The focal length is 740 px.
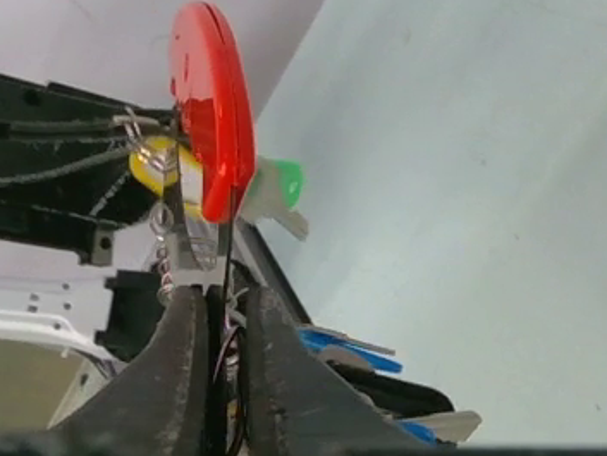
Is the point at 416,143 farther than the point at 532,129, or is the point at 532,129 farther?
the point at 416,143

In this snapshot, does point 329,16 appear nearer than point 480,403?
No

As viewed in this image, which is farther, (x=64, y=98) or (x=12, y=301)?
(x=12, y=301)

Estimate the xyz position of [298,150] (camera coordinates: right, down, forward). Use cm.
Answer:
(-0.7, -7.8, 74.7)

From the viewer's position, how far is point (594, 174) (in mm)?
458

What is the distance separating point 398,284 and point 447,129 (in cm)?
12.4

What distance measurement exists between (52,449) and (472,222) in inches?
20.04

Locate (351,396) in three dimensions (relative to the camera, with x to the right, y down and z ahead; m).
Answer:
(0.005, 0.020, 0.089)

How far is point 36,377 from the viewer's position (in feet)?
3.529

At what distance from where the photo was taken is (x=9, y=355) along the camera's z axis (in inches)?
41.21

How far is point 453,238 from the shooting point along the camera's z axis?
0.539 m

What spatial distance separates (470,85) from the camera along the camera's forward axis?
56.9 cm

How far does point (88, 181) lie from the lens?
12.17 inches

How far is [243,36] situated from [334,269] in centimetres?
34.9

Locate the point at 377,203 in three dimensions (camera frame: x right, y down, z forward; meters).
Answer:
(0.059, -0.020, 0.618)

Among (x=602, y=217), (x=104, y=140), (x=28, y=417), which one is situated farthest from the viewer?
(x=28, y=417)

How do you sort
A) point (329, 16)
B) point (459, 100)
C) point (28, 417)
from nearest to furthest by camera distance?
point (459, 100) → point (329, 16) → point (28, 417)

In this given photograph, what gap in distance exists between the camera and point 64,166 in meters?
0.299

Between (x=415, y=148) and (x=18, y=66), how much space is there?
453mm

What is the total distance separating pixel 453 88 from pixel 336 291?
0.190 meters

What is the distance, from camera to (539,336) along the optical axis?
45.7cm

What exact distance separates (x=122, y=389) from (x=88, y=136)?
0.226m

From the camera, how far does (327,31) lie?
0.768 metres
